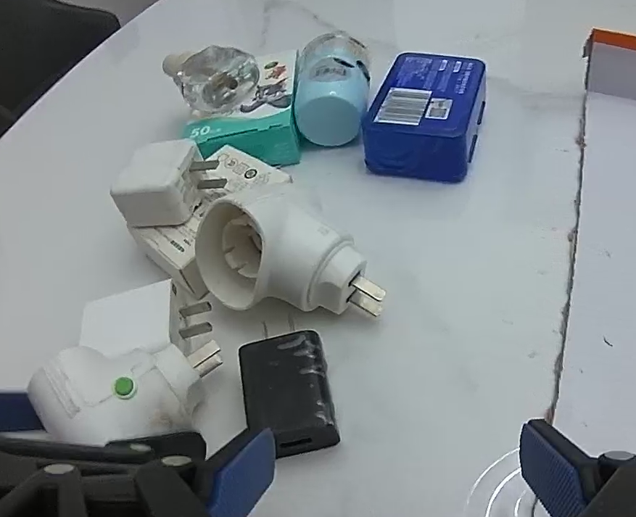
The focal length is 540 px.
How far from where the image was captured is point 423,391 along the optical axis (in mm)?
215

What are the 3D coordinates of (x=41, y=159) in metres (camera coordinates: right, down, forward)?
(-0.238, -0.087, 0.416)

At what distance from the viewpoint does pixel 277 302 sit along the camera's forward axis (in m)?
0.26

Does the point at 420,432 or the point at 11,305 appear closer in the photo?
the point at 420,432

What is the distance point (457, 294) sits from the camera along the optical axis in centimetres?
24.2

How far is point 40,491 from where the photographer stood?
0.08 meters

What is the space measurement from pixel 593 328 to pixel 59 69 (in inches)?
56.20

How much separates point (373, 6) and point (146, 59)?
22.5 cm

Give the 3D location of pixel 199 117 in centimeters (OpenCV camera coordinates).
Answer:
(-7.7, -9.0, 33.3)

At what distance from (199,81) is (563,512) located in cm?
30.0

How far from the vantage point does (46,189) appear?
38.2 cm

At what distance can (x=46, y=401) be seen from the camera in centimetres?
18.8

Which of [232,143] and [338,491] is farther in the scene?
[232,143]

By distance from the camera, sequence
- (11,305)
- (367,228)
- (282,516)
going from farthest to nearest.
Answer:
(11,305)
(367,228)
(282,516)

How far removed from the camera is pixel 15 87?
1.17m

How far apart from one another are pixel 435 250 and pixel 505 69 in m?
0.18

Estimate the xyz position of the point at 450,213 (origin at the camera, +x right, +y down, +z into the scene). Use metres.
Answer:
(0.069, -0.024, 0.277)

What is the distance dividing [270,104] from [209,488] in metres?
0.27

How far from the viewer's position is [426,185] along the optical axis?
29.4 centimetres

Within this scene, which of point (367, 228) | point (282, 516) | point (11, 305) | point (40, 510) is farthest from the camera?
point (11, 305)

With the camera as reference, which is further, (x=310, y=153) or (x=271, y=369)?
(x=310, y=153)

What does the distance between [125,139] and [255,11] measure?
0.711ft

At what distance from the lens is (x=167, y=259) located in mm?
260
